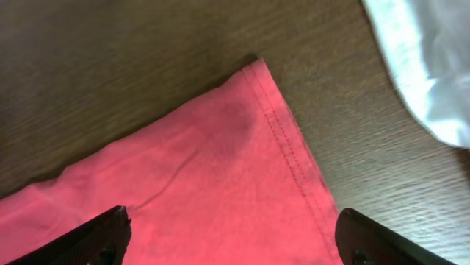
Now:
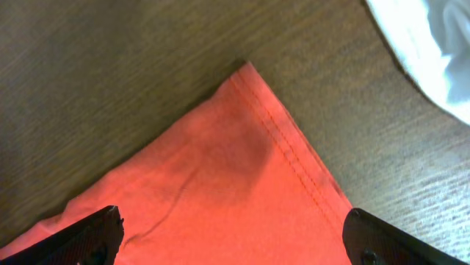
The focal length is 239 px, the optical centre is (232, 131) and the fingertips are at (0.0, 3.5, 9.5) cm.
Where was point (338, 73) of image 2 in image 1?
[338, 80]
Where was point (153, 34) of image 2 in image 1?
[173, 19]
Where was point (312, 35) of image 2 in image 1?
[320, 43]
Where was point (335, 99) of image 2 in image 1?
[332, 103]
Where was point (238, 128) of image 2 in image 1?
[242, 117]
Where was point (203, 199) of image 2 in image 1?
[198, 180]
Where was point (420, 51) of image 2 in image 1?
[410, 72]
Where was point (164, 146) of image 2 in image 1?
[170, 125]
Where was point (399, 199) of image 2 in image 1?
[375, 200]
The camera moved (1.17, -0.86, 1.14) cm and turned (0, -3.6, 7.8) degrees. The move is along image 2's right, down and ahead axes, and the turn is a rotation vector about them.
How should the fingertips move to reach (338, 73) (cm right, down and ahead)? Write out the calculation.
Same point in image 1: (338, 80)
Lens distortion: small, but the point shifts too little to triangulate reliably
Depth by eye ≈ 13.5 cm
Right of the camera = (x - centre x) · depth / focal length = (338 - 232) · 13.5 / 239 = 6.0 cm
Down from the camera = (y - centre y) · depth / focal length = (73 - 131) · 13.5 / 239 = -3.3 cm
Offset = (right, down, depth) - fingertips = (6.0, -3.3, 13.5) - (0.0, 3.5, 9.5) = (6.0, -6.8, 4.0) cm
Between the fingers? no
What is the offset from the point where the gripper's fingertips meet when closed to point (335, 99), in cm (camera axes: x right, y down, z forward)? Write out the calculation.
Same point in image 1: (332, 103)
Lens distortion: small
With the camera's turn undone = (332, 103) rotated by (0, 3.6, -7.8) degrees = (345, 87)
Disparity in y = 87 - 99 = -12 px
Pixels from centre = 87 - 131 = -44 px
Depth = (focal length · move down - pixels from centre · move ahead) / disparity = (239 · (-0.86) - (-44) · 1.14) / (-12) = (-205.54 - (-50.16)) / (-12) = -155.38 / (-12) = 12.9 cm
Right of the camera = (x - centre x) · depth / focal length = (335 - 232) · 12.9 / 239 = 5.6 cm
Down from the camera = (y - centre y) · depth / focal length = (99 - 131) · 12.9 / 239 = -1.7 cm
Offset = (right, down, depth) - fingertips = (5.6, -1.7, 12.9) - (0.0, 3.5, 9.5) = (5.6, -5.2, 3.4) cm
Between the fingers? no
